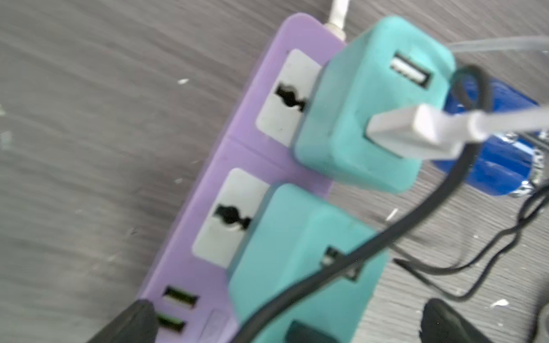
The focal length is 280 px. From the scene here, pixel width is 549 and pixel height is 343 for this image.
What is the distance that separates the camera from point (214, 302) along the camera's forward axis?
0.106 m

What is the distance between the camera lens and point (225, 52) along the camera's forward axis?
12.9 centimetres

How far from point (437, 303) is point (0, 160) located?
161mm

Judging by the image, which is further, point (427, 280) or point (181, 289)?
point (427, 280)

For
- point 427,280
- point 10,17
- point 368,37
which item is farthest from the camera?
point 427,280

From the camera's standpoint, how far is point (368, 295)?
84 mm

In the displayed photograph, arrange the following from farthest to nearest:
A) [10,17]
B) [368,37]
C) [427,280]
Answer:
1. [427,280]
2. [10,17]
3. [368,37]

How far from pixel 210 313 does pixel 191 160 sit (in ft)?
0.196

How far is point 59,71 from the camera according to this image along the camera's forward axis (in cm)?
11.1

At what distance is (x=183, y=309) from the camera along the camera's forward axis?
0.104m

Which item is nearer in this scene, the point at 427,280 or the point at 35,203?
the point at 35,203

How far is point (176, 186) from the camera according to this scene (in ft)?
0.419

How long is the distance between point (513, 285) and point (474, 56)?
15.2 cm

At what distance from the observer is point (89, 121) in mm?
116

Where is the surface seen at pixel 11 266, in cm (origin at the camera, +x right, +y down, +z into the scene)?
(-10.1, 3.4, 11.3)

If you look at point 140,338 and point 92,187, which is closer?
point 140,338

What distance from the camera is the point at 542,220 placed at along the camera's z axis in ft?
0.662

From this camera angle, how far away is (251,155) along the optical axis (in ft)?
0.350

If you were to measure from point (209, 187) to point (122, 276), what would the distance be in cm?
5.9

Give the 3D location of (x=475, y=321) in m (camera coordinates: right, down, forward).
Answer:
(0.135, 0.094, 0.188)

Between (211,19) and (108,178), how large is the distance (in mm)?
79

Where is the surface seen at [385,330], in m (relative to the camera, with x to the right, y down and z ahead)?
(0.065, 0.087, 0.167)

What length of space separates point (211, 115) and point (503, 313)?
232 mm
